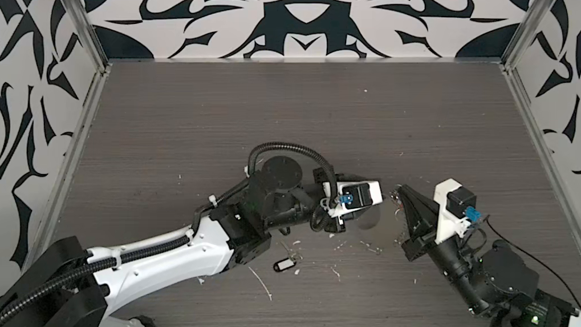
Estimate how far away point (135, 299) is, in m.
0.494
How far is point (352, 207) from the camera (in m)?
0.587
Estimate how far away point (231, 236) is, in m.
0.583
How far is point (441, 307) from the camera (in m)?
0.827
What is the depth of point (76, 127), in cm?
116.2
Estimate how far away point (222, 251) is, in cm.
55.4
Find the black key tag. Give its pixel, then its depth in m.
(280, 266), 0.870 m
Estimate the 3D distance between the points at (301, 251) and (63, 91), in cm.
72.1
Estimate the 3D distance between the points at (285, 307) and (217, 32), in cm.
73.3
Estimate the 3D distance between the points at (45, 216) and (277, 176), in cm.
69.8
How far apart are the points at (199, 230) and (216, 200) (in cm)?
8.2
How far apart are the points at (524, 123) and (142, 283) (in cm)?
105.7
